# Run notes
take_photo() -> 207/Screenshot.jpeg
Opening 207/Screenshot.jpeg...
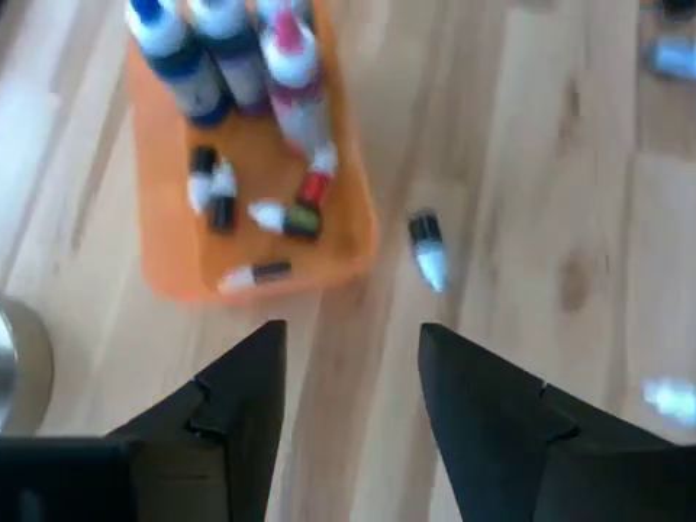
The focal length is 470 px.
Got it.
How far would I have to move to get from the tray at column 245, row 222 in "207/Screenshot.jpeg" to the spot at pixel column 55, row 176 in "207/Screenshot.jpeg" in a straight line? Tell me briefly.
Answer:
Best guess: 154 mm.
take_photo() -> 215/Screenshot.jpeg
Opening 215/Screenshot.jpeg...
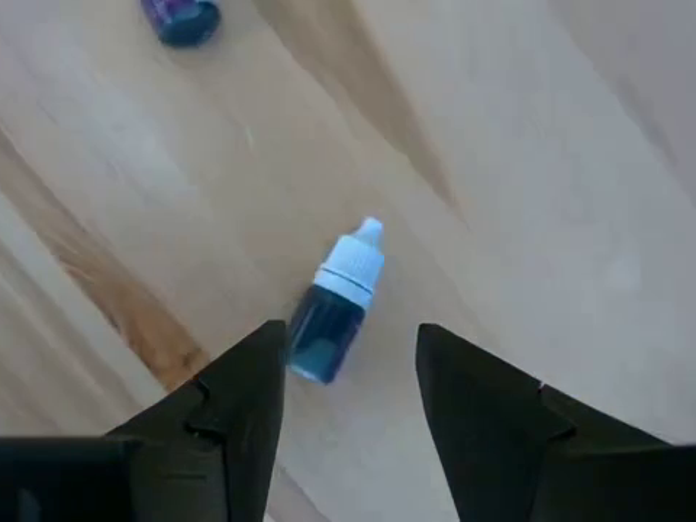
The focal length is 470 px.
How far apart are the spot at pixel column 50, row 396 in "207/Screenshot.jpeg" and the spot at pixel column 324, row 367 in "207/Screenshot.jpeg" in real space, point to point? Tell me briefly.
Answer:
Roughly 184 mm.
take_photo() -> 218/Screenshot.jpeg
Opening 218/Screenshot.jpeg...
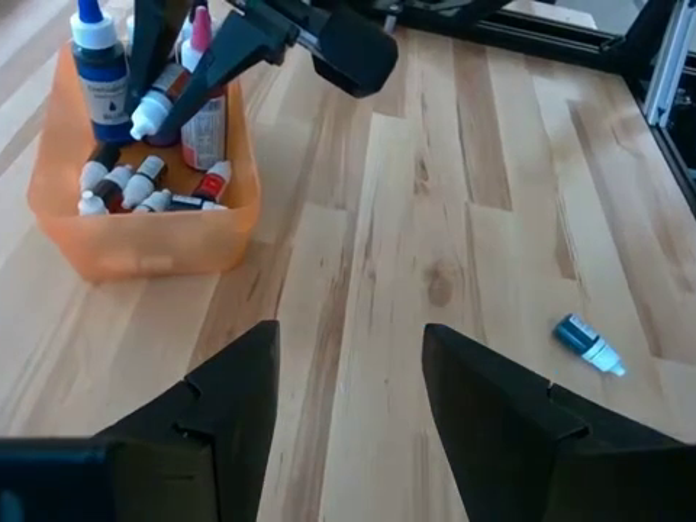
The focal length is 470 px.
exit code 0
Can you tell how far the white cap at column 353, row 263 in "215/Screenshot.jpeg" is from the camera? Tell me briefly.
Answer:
Maybe 149 mm.
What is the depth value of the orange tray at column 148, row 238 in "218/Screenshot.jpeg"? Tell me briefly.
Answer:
Looks like 263 mm.
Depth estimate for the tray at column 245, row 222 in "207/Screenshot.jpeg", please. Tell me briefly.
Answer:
321 mm or so.
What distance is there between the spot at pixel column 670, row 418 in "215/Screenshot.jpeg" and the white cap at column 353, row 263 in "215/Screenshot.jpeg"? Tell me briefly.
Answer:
That's roughly 127 mm.
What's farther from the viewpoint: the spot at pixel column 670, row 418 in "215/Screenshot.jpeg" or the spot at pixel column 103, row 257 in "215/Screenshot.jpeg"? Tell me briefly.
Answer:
The spot at pixel column 670, row 418 in "215/Screenshot.jpeg" is deeper.
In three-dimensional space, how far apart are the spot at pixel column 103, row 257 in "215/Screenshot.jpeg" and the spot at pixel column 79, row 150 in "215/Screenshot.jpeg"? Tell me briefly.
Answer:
Straight line: 34 mm.
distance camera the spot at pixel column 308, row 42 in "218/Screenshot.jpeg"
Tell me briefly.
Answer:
Maybe 241 mm.
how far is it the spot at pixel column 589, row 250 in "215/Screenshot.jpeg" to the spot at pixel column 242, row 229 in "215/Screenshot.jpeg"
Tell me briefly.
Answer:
They're about 120 mm apart.
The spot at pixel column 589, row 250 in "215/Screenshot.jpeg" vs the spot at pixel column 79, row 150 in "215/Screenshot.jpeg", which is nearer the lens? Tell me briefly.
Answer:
Should be the spot at pixel column 79, row 150 in "215/Screenshot.jpeg".
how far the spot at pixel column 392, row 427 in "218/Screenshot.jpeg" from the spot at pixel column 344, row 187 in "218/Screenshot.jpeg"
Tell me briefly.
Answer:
I get 202 mm.
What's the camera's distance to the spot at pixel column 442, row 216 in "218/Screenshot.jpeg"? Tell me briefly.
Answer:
400 mm or so.
